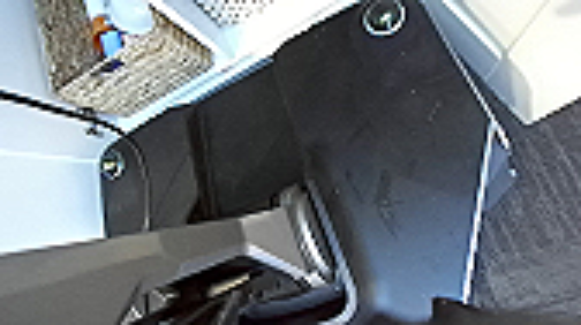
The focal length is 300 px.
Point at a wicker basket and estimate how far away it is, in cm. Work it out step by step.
Position in the image: (112, 84)
Edge pixels: (46, 57), (209, 57)
Apparent size = 209 - 46 = 163 px
Physical size ≈ 37.9 cm
Depth = focal length · physical size / apparent size = 300 · 37.9 / 163 = 69.8 cm
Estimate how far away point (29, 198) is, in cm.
56.5
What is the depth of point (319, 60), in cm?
45.9
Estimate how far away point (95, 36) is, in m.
0.82
